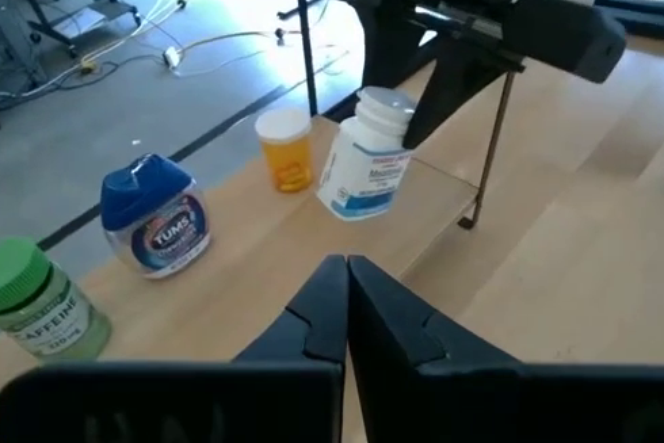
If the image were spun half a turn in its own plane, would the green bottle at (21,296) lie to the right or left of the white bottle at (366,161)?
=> right
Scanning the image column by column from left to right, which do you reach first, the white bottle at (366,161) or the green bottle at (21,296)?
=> the green bottle
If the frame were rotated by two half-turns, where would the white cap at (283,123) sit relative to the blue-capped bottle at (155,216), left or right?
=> right
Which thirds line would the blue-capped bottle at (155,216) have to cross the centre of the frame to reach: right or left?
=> right
